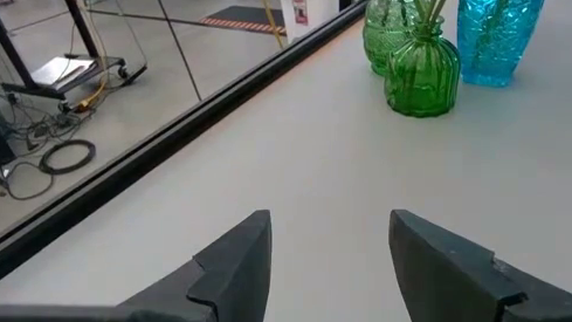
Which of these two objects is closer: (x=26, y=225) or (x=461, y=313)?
(x=461, y=313)

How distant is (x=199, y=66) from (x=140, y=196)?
2877 millimetres

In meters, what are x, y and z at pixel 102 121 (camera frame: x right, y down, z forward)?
(-1.196, -0.259, 2.501)

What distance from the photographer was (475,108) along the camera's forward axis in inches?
14.04

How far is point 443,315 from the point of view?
0.07 m

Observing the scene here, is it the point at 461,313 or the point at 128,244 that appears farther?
the point at 128,244

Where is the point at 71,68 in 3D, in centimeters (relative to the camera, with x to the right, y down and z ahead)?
(-157.4, -67.9, 282.7)

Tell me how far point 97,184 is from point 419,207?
0.842 feet

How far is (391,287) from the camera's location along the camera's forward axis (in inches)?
8.56

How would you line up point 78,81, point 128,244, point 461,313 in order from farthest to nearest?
point 78,81 → point 128,244 → point 461,313

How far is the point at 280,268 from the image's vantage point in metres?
0.24

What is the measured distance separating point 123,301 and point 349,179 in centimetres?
18.0

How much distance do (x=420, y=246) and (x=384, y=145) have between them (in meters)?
0.26

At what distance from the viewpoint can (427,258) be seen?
8.0 cm

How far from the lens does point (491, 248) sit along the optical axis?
0.23 m

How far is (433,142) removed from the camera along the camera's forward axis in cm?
32.4

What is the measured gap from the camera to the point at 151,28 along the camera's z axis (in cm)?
400.4

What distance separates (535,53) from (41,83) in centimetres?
303.5

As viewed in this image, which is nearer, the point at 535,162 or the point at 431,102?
the point at 535,162

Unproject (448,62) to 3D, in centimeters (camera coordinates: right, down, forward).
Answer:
(14.5, -8.8, 33.4)

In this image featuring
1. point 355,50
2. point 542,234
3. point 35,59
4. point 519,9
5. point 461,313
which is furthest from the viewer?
point 35,59

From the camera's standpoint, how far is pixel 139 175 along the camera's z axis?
1.114ft

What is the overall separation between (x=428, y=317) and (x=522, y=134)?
0.971ft
